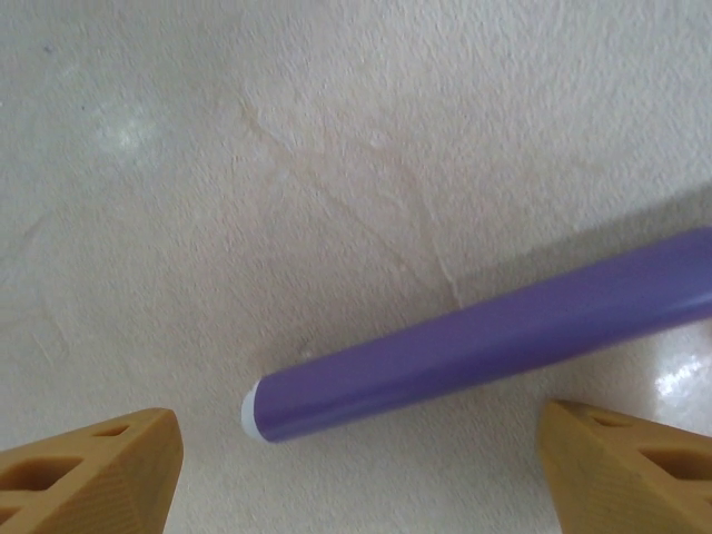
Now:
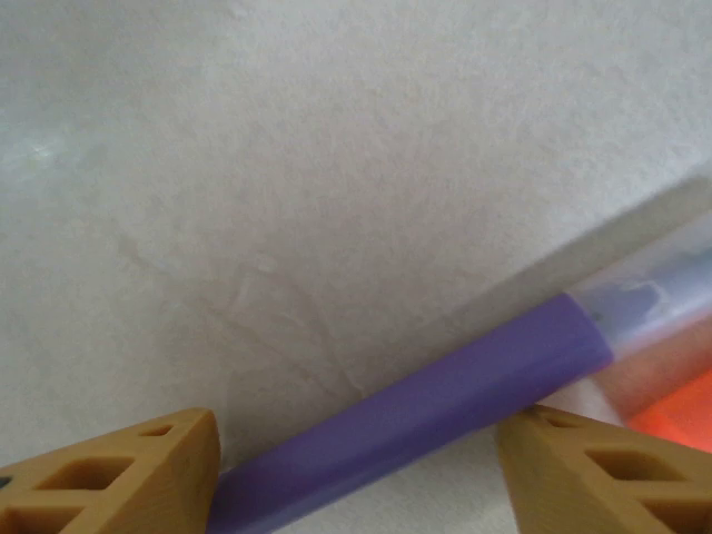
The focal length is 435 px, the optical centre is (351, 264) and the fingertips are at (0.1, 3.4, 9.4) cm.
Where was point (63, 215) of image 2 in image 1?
[197, 80]
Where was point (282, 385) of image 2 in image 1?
[373, 269]
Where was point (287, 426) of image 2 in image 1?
[372, 314]
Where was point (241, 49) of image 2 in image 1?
out of view
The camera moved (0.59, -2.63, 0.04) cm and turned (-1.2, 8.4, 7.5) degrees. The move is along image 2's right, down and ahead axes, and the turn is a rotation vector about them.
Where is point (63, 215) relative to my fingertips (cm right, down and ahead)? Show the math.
Match in image 1: (197, 80)
Lens distortion: small
Without the rotation = (197, 80) rotated by (1.2, -8.4, -7.5) degrees = (93, 83)
Shift in y = 83 - 215 = -132 px
Pixels from centre = 83 - 264 = -181 px
Depth = (focal length × move down - pixels from centre × move ahead) / shift = (435 × (-2.63) - (-181) × 0.04) / (-132) = (-1144.05 - (-7.24)) / (-132) = -1136.81 / (-132) = 8.6 cm
Right of the camera = (x - centre x) × depth / focal length = (63 - 351) × 8.6 / 435 = -5.7 cm
Down from the camera = (y - centre y) × depth / focal length = (215 - 264) × 8.6 / 435 = -1.0 cm
From the fingertips = (right, down, depth) - fingertips = (-5.7, -1.0, 8.6) - (0.1, 3.4, 9.4) = (-5.8, -4.4, -0.8) cm
Between the fingers? no
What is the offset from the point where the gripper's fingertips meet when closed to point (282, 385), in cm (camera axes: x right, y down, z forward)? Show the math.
Match in image 1: (373, 269)
Lens distortion: small
Without the rotation = (373, 269) rotated by (1.2, -8.4, -7.5) degrees = (309, 261)
Shift in y = 261 - 385 = -124 px
Pixels from centre = 261 - 264 = -3 px
Depth = (focal length × move down - pixels from centre × move ahead) / shift = (435 × (-2.63) - (-3) × 0.04) / (-124) = (-1144.05 - (-0.12)) / (-124) = -1143.93 / (-124) = 9.2 cm
Right of the camera = (x - centre x) × depth / focal length = (282 - 351) × 9.2 / 435 = -1.5 cm
Down from the camera = (y - centre y) × depth / focal length = (385 - 264) × 9.2 / 435 = 2.6 cm
From the fingertips = (right, down, depth) - fingertips = (-1.5, 2.6, 9.2) - (0.1, 3.4, 9.4) = (-1.6, -0.8, -0.2) cm
Between the fingers? yes
